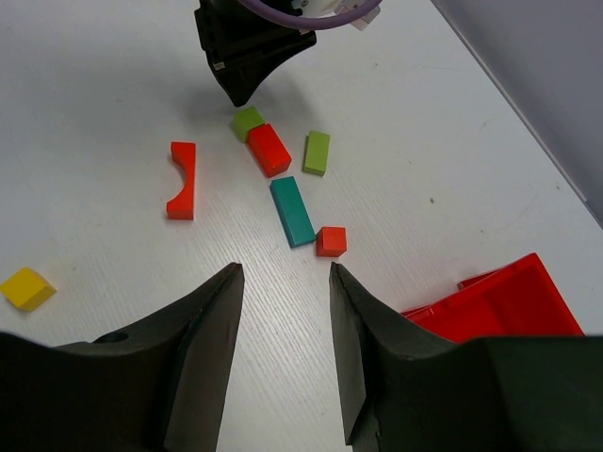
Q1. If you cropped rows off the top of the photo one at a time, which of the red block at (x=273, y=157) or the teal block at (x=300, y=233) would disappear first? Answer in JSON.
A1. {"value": "the red block"}

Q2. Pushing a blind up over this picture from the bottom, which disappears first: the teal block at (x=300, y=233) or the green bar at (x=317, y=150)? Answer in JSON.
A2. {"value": "the teal block"}

